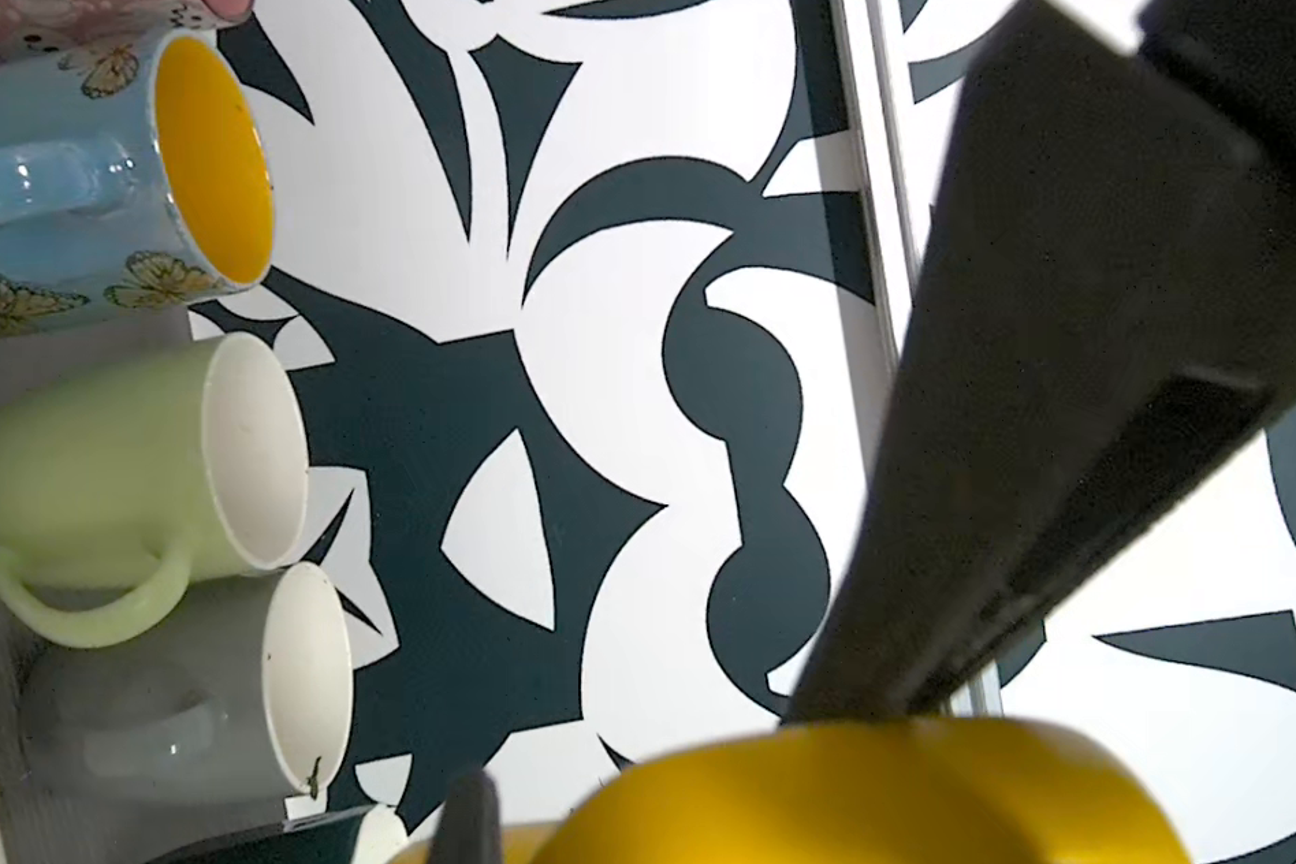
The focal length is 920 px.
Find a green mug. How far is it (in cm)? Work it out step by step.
Position in the image: (133, 481)
Opposite edges: (85, 373), (177, 601)
Apparent size = √((177 - 85)² + (601 - 373)²) = 246 px
Actual size ≈ 8.6 cm
Depth = focal length · actual size / apparent size = 920 · 8.6 / 246 = 32.2 cm
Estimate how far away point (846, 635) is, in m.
0.087
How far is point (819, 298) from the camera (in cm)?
54.9
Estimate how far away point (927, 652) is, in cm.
8.4
